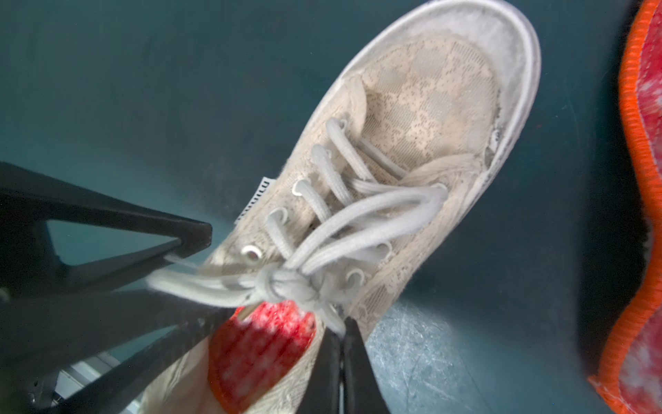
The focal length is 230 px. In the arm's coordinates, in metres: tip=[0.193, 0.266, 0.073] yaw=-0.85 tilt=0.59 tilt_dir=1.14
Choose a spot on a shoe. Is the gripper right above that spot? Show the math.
Shoe: pixel (412, 130)
Where the gripper would land: (366, 291)
Gap right in the image ≈ 0.029 m
Gap up in the image ≈ 0.093 m
Image right, in the arm's axes = (cos(yaw), sin(yaw)) = (cos(-0.85), sin(-0.85)) = (0.660, -0.751)
Image up, in the arm's axes = (-sin(yaw), cos(yaw)) = (0.751, 0.660)
Move = gap right × image right + gap up × image up = 0.029 × (0.660, -0.751) + 0.093 × (0.751, 0.660) = (0.089, 0.040) m
Target = tip + move = (0.193, 0.266) + (0.089, 0.040) = (0.282, 0.306) m
Length of the move = √(0.089² + 0.040²) = 0.098 m
Lined up (within 0.02 m)? 0.098 ≥ 0.02, so no
